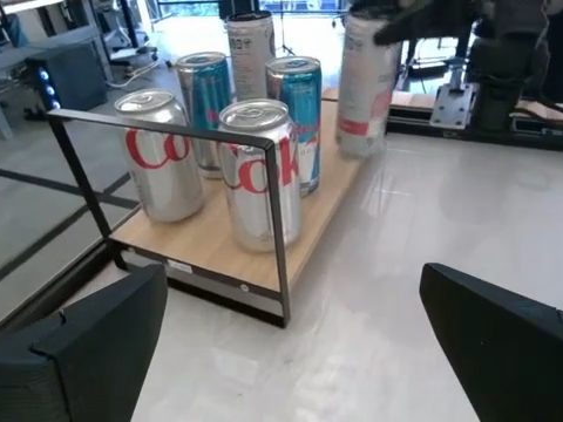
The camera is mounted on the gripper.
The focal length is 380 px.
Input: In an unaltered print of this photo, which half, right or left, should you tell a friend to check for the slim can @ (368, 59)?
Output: Right.
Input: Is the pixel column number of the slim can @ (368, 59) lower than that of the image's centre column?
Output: No.
